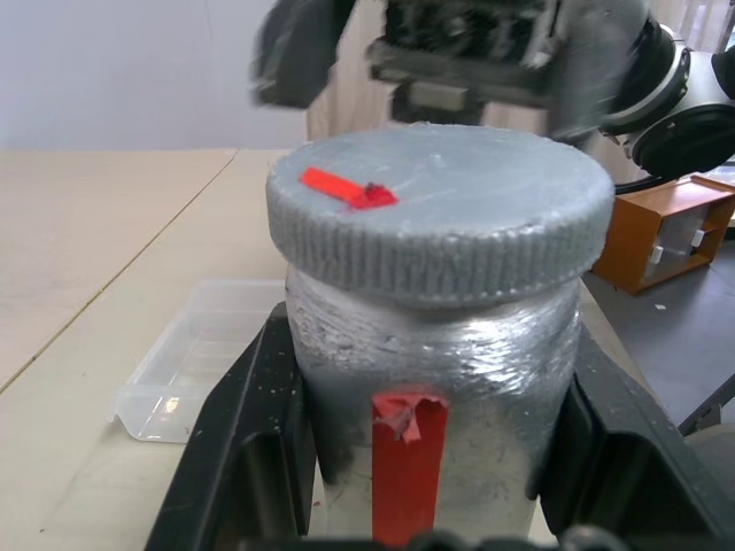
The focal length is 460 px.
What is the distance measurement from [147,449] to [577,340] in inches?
9.00

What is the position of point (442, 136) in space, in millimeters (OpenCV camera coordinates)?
(12, -24, 76)

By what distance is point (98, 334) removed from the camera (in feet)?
1.005

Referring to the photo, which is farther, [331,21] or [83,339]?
[83,339]

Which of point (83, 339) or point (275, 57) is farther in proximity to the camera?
point (83, 339)

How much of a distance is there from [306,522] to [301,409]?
0.065 ft

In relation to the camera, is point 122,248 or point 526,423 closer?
point 526,423

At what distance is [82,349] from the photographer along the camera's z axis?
11.58 inches

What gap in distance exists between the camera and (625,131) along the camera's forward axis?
0.299 metres

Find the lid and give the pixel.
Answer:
(442,210)

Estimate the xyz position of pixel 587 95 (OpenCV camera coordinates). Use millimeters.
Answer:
(47, -40, 97)

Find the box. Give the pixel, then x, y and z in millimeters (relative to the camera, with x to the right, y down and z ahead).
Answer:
[201,373], at (-100, 57, 269)

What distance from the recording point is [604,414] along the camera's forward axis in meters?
0.060

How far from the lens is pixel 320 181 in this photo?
0.061 metres

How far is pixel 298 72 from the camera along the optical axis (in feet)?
0.380

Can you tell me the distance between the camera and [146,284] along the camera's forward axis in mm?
360

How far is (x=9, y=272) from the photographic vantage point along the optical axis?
381mm

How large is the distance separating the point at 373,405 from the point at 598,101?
81mm
